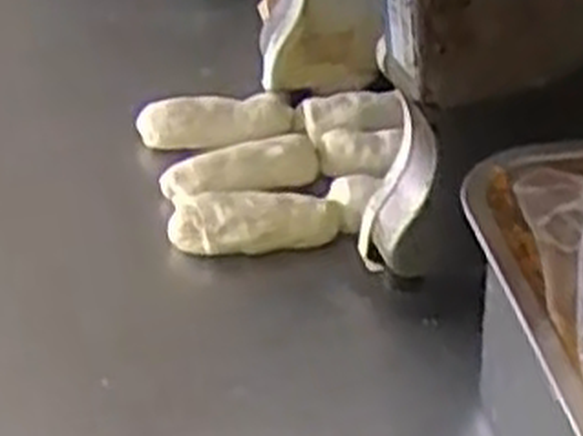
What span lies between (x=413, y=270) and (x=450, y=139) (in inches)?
4.36

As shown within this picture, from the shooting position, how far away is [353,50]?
911 mm

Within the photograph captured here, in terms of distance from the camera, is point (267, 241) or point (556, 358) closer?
point (556, 358)

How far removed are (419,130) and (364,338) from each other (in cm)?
16.3

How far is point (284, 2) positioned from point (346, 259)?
0.855 ft

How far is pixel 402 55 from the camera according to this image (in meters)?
0.61

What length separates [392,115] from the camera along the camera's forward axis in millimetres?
873

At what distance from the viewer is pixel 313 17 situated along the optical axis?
2.908 ft

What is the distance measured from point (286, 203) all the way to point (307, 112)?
118mm

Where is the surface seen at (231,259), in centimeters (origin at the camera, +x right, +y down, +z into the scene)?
(-4.0, 2.8, 76.5)

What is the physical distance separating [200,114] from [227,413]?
0.22 m

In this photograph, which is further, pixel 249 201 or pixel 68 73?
pixel 68 73

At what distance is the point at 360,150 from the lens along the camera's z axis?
33.20 inches

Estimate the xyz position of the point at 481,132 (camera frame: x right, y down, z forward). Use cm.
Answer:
(10.9, -4.9, 64.9)

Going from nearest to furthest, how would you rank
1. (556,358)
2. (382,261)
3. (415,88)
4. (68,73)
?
1. (556,358)
2. (415,88)
3. (382,261)
4. (68,73)

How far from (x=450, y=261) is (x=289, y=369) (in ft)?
0.45

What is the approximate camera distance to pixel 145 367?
78.9 centimetres

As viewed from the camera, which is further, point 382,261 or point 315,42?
point 315,42

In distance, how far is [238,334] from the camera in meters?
0.77

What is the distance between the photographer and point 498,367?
632mm

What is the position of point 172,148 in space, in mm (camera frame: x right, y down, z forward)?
(-88, -51, 845)

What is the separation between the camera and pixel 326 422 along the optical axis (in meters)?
0.77

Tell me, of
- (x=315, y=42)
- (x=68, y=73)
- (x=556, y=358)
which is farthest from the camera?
(x=68, y=73)
